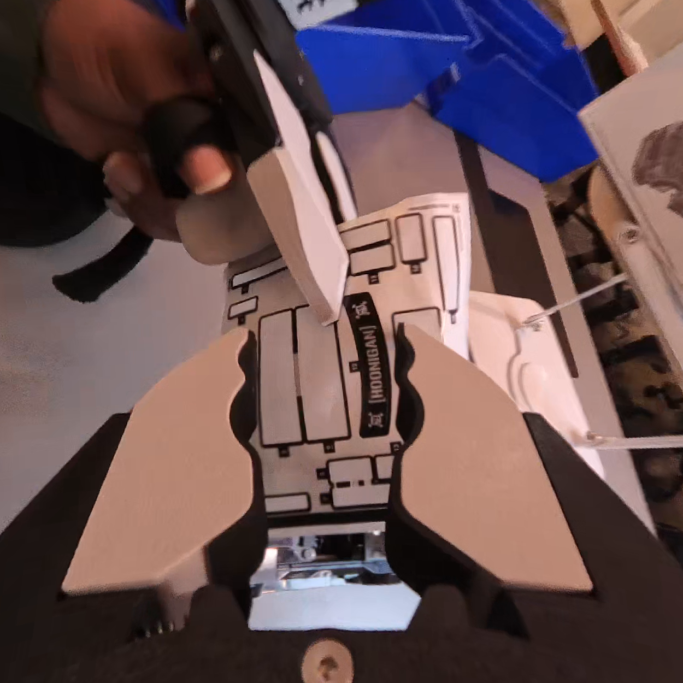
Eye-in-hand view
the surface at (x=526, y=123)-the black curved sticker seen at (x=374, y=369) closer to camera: black curved sticker seen at (x=374, y=369)
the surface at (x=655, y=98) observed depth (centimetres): 31.5
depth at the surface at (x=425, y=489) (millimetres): 75
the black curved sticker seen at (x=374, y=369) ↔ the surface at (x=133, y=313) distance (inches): 7.0
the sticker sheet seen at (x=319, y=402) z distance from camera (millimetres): 143
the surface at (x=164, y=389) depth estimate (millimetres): 98
